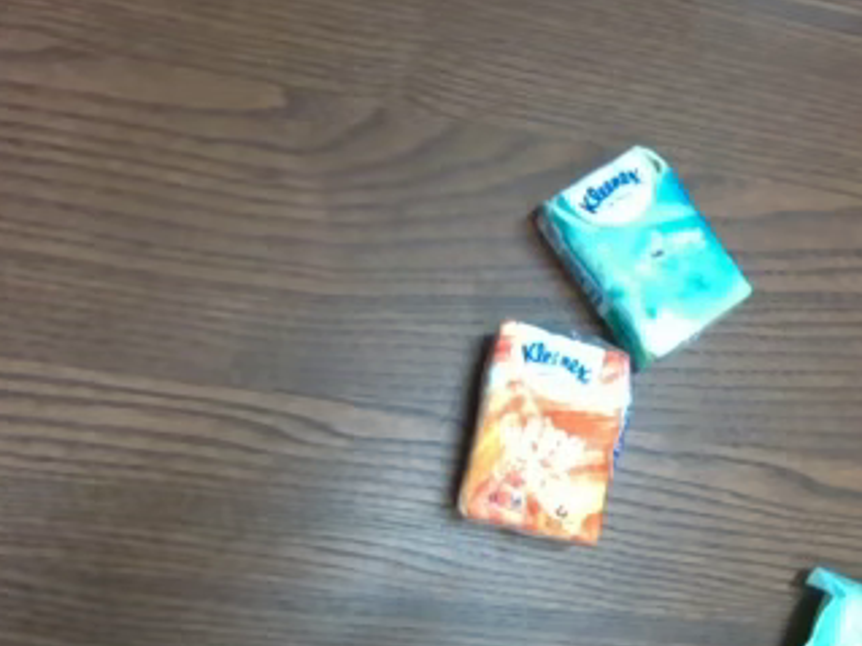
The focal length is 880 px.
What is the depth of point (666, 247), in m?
0.34
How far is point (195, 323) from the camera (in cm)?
32.4
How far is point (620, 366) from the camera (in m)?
0.33
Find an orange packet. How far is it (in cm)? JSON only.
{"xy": [555, 401], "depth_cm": 31.9}
